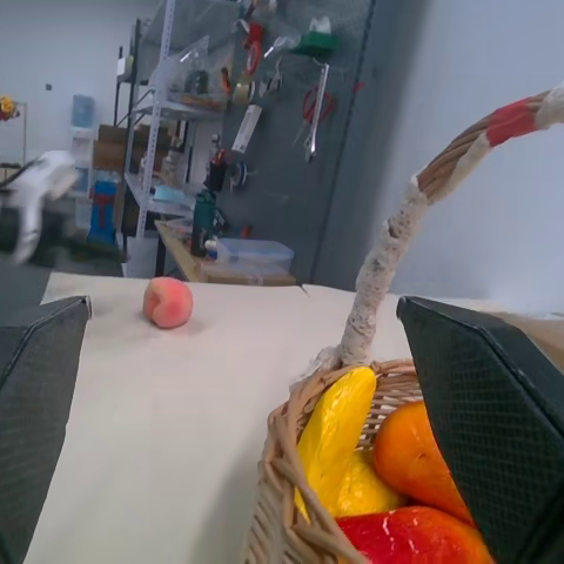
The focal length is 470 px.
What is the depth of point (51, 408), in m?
0.077
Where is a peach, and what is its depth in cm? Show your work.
Pixel: (168, 302)
Edge pixels: (165, 328), (171, 278)
Apparent size = √((171 − 165)² + (328 − 278)²) = 50 px
Actual size ≈ 6.0 cm
Distance = focal length × actual size ÷ apparent size = 470 × 6.0 ÷ 50 = 56.4 cm
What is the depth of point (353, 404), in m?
0.245
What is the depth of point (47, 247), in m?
0.448
